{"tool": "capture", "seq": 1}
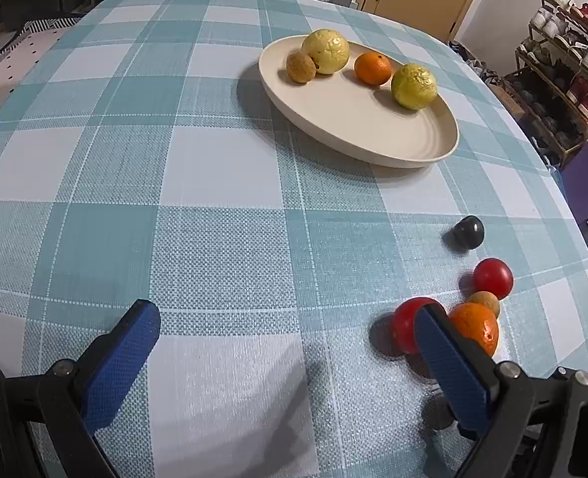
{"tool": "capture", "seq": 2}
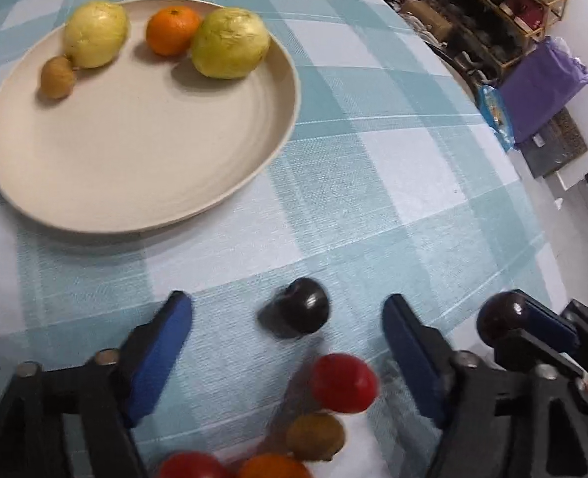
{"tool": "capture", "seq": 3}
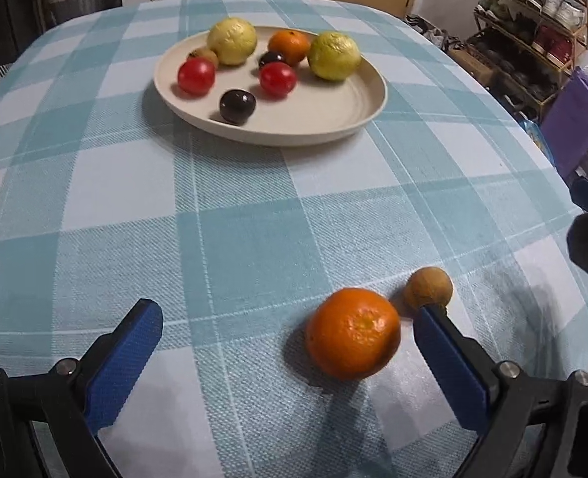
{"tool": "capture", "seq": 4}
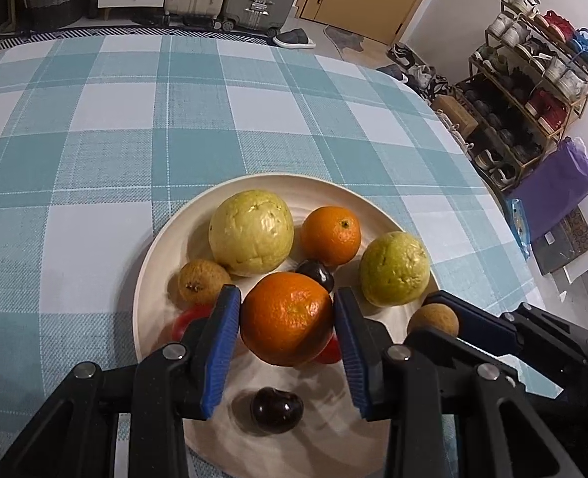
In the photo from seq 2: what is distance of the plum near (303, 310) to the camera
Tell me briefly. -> Looks like 0.146 m.
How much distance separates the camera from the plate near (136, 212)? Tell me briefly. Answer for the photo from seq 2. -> About 0.154 m.
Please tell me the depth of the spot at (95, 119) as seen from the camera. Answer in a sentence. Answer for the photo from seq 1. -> I'd say 0.212 m.
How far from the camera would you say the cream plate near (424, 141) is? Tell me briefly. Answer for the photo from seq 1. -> Maybe 0.292 m.
